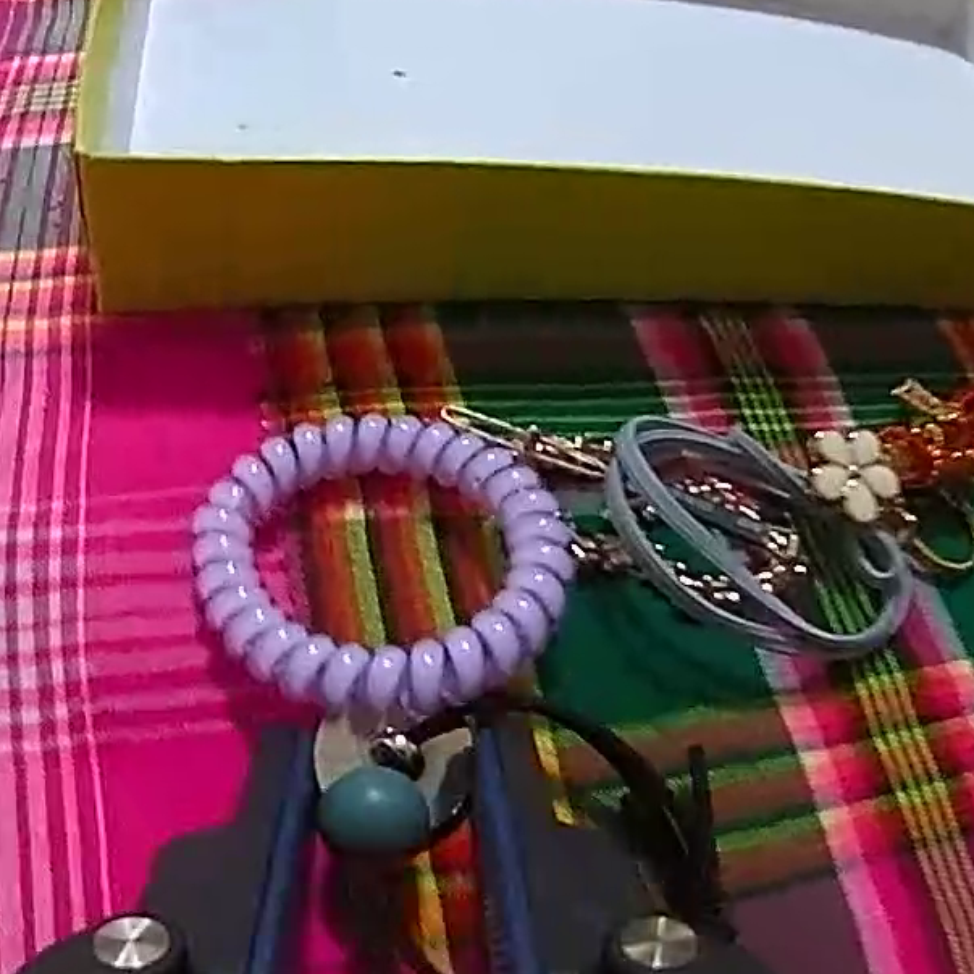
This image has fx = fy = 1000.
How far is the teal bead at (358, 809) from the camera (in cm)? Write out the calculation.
Physical span ≈ 1.2 cm
Endpoints: (317, 809), (428, 809)
Span in the image = 428 - 317 = 111 px
Depth = focal length * physical span / span in the image = 1000 * 1.2 / 111 = 10.8 cm
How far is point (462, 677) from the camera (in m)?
0.124
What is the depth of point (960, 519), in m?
0.163
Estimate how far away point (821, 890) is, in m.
0.122
